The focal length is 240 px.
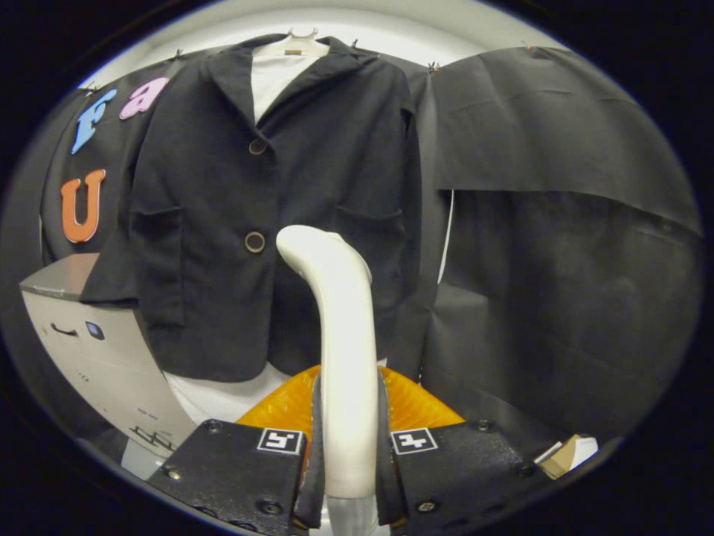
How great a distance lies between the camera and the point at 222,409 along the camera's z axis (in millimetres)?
235

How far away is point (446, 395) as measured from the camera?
80.3 cm

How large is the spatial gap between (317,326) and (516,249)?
0.626 meters

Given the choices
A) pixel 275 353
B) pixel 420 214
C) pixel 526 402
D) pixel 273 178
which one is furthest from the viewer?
pixel 526 402

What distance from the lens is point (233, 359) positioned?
0.753 ft

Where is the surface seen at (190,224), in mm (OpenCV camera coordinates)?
(-176, -54, 204)

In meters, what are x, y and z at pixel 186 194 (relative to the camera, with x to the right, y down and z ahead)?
(-0.183, -0.092, 0.197)

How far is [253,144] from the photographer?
21.0cm

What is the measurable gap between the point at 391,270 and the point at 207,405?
1.098 ft

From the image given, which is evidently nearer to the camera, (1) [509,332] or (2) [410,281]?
(2) [410,281]

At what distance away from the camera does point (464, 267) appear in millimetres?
820

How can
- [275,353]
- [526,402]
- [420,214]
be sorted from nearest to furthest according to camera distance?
[275,353] < [420,214] < [526,402]

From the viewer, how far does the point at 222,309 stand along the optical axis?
0.227 m

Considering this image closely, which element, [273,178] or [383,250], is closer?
[273,178]

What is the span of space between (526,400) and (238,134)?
1.029 m

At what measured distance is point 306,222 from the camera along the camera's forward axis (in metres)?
0.249

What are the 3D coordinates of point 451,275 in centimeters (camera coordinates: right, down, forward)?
(36.5, 3.0, 88.1)

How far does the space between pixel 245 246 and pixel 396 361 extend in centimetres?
95.0

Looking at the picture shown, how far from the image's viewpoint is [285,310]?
0.841 feet

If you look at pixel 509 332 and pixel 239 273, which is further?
pixel 509 332

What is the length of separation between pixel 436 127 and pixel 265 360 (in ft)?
3.298

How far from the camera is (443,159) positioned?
74.2cm

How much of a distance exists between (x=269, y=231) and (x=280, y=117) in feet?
0.531
